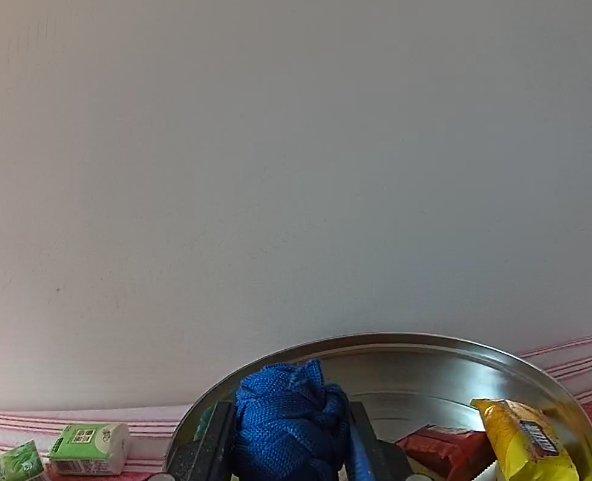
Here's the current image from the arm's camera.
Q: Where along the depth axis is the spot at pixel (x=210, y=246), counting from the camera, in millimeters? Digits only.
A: 331
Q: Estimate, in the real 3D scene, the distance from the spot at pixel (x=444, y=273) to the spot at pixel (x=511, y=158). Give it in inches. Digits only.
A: 5.7
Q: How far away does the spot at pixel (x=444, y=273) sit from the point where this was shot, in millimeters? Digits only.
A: 351
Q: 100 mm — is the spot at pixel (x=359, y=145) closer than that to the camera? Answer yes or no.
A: No.
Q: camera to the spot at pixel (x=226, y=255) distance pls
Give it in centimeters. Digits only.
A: 33.3
